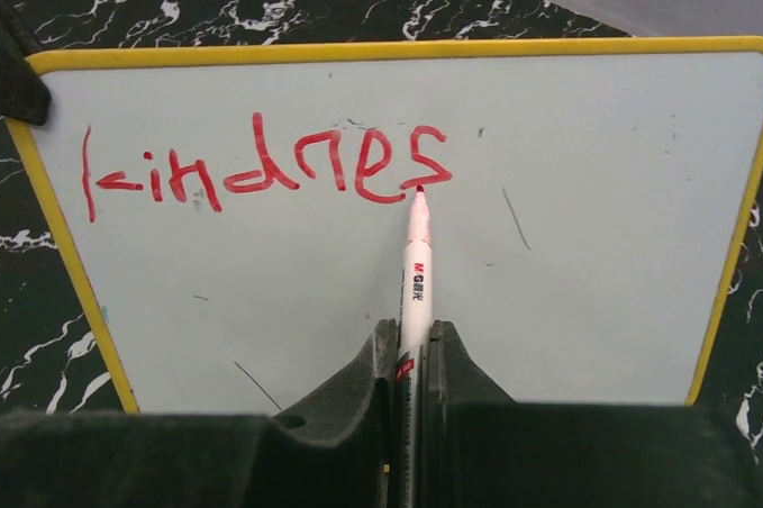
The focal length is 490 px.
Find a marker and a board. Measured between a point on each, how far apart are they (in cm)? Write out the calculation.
Marker: pixel (416, 261), depth ≈ 15.8 cm
Board: pixel (228, 162), depth ≈ 17.6 cm
Gap across the image ≈ 7.8 cm
Depth gap = 17.6 - 15.8 = 1.8 cm
Straight-line distance = √(gap across the image² + depth gap²) = √(7.8² + 1.8²) = 8.0 cm
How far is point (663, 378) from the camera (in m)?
0.271
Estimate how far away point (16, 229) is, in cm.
33.1
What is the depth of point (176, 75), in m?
0.161
